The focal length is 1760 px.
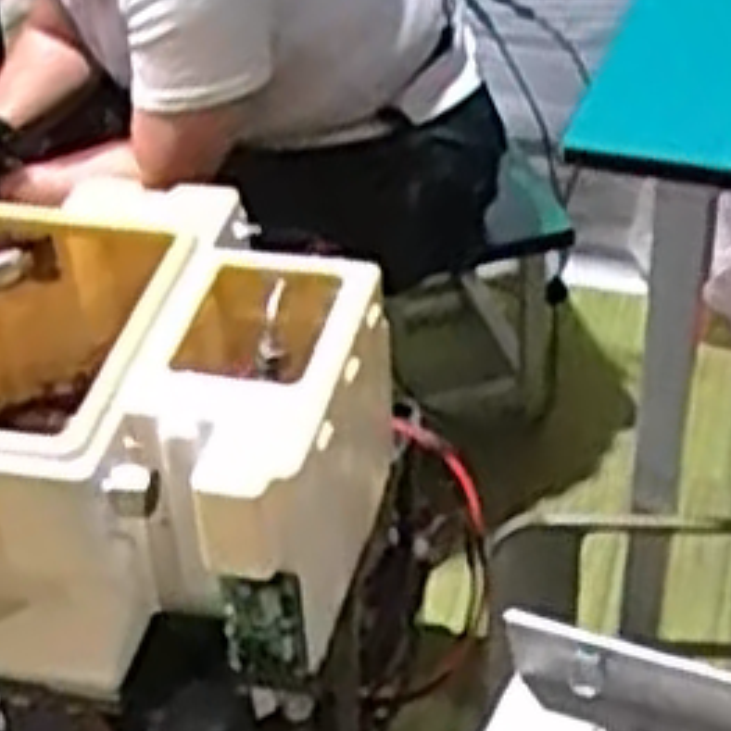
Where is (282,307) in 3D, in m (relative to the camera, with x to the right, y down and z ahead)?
(-0.066, -0.046, 1.396)

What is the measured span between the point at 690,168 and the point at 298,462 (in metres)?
0.354

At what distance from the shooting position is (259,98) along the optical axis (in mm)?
1639

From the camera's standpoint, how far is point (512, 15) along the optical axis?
6.508 feet

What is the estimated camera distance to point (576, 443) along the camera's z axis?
210.9 centimetres

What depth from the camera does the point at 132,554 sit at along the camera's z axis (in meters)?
1.278

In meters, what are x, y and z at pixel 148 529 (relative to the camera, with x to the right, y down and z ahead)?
(-0.161, 0.121, 1.290)

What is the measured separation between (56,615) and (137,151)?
0.480 m

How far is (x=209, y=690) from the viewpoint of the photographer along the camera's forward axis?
1362 millimetres

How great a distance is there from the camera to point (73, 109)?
73.23 inches

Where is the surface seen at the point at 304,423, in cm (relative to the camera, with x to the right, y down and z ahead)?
(-4.3, 4.1, 122.8)

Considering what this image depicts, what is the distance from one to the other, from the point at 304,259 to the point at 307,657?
0.331m

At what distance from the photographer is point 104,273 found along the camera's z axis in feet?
4.936

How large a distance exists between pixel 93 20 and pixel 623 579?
29.50 inches

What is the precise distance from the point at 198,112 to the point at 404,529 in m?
0.423

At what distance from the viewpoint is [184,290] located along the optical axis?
1.350 meters

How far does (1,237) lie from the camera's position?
1442 mm
